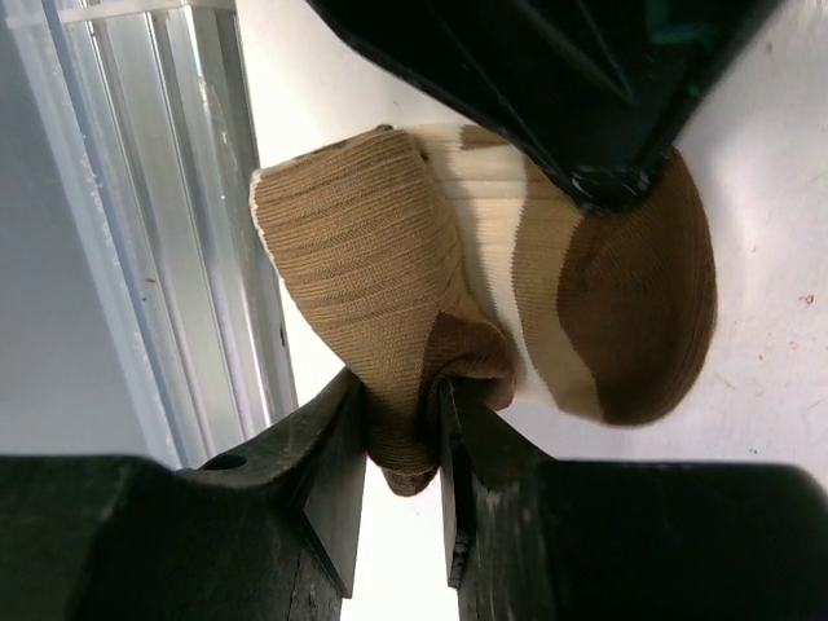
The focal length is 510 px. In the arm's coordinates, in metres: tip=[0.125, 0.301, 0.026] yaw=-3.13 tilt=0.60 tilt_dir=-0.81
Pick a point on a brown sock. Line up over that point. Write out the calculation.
Brown sock: at (355, 219)
Spot straight below the gripper: (433, 341)
Gap right in the picture ≈ -0.001 m
Gap up in the picture ≈ 0.051 m
Picture right, in the arm's axes = (cos(yaw), sin(yaw)) = (cos(-3.13), sin(-3.13)) = (-1.000, -0.012)
Picture up, in the arm's axes = (-sin(yaw), cos(yaw)) = (0.012, -1.000)
Move = gap right × picture right + gap up × picture up = -0.001 × (-1.000, -0.012) + 0.051 × (0.012, -1.000) = (0.002, -0.051) m
New position = tip + move = (0.125, 0.301) + (0.002, -0.051) = (0.127, 0.250) m
Distance to move = √(0.002² + (-0.051)²) = 0.051 m
Lined up already (within 0.02 m)? 0.051 ≥ 0.02, so no
